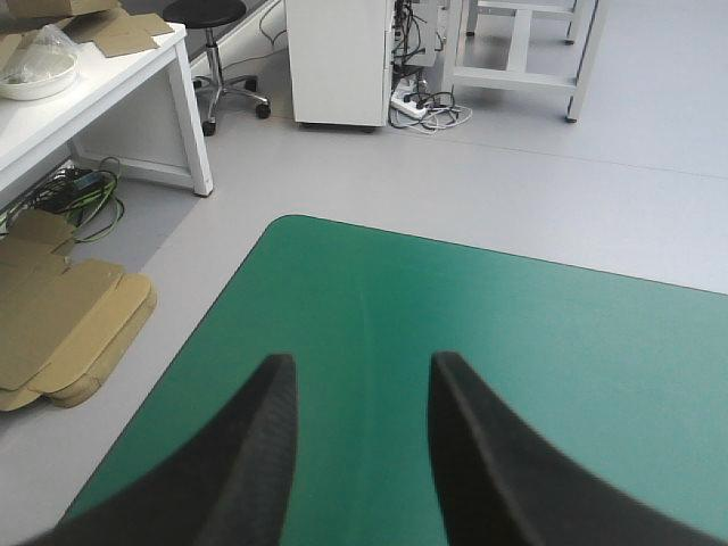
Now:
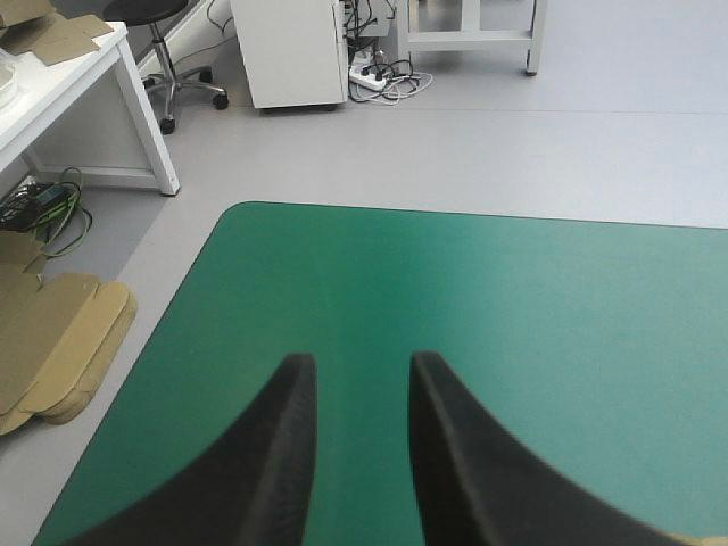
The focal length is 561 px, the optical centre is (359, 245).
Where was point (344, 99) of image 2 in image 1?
[383, 123]
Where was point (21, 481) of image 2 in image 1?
[21, 459]
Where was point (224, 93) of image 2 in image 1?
[267, 103]
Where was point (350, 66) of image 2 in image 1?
[393, 92]
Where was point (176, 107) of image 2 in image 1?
[219, 111]
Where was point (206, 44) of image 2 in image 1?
[254, 54]
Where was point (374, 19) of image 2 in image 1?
[422, 49]
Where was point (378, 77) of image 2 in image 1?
[418, 106]
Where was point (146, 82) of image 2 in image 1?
[194, 83]
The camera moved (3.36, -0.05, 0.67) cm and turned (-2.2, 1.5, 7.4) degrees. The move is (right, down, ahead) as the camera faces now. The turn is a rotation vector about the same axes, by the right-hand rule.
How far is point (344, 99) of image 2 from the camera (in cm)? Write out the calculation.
In image 1: (383, 123)
Lens distortion: small
With the camera's turn undone = (383, 123) rotated by (2.2, -1.5, -7.4) degrees = (351, 99)
Disparity in x = 351 − 344 = 7 px, too small to triangulate
Depth ≈ 259.3 cm
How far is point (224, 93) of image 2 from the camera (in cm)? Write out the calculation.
In image 1: (267, 103)
Lens distortion: small
With the camera's turn undone = (267, 103) rotated by (2.2, -1.5, -7.4) degrees = (232, 93)
Disparity in x = 232 − 224 = 8 px, too small to triangulate
Depth ≈ 271.8 cm
